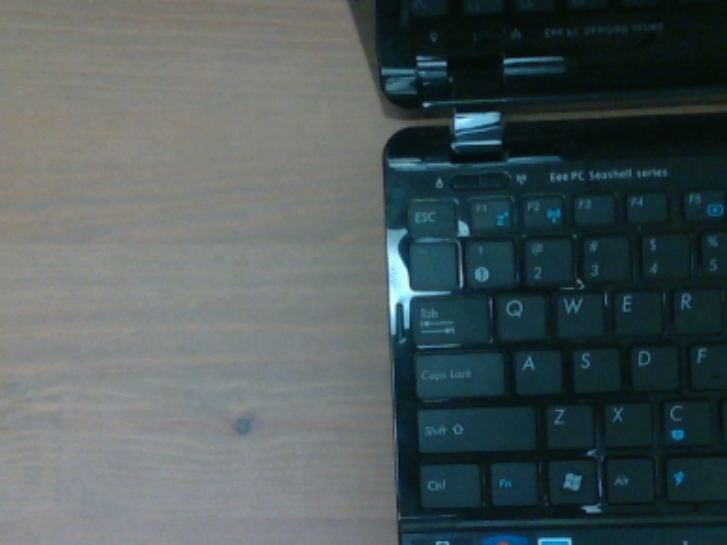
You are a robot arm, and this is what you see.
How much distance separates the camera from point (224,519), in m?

0.369 meters.

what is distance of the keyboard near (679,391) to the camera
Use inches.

12.8 inches.

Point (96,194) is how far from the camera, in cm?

37.6 centimeters.

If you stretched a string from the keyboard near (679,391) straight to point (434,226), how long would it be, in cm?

8.5 centimeters.

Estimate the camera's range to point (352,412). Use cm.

36.9 centimeters.

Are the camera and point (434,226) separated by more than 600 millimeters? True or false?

False.

